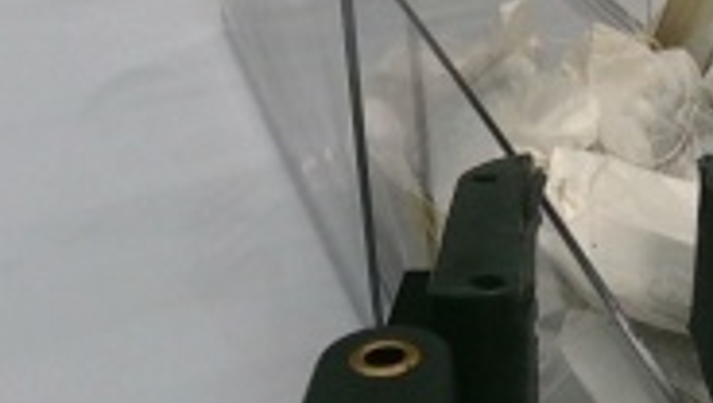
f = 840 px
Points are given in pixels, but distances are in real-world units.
distance point column 21, row 373 and point column 114, row 311
No need to be exact. 1 inch
Say the depth of point column 373, row 164. No need to be exact. 7 inches
Measure point column 67, row 277 to point column 36, row 75, straight line. No need to be exact. 4 inches
Estimate depth: point column 67, row 277. No need to be exact. 10 inches
Quick one: depth of point column 335, row 377? No need to be exact. 3 inches
Between point column 36, row 75 and point column 199, row 370, which is nearer the lens? point column 199, row 370
Let me know whether point column 21, row 373 is farther from the camera than 5 inches. yep
Report the depth value at point column 114, row 311. No need to be exact. 9 inches
